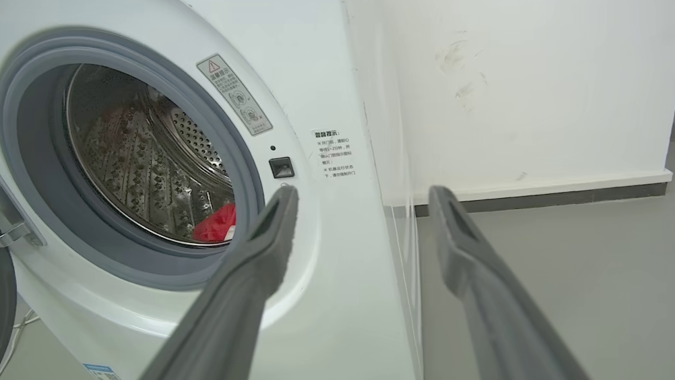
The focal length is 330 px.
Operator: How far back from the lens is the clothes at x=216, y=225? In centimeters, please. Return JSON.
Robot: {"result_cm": 60.9}
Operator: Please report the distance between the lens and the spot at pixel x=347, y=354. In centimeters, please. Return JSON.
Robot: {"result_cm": 45.5}
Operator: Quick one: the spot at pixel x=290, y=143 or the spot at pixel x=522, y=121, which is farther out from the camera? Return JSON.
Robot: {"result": "spot at pixel x=522, y=121"}
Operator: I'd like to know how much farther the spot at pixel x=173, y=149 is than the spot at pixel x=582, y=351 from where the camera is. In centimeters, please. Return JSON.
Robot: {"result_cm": 27.6}
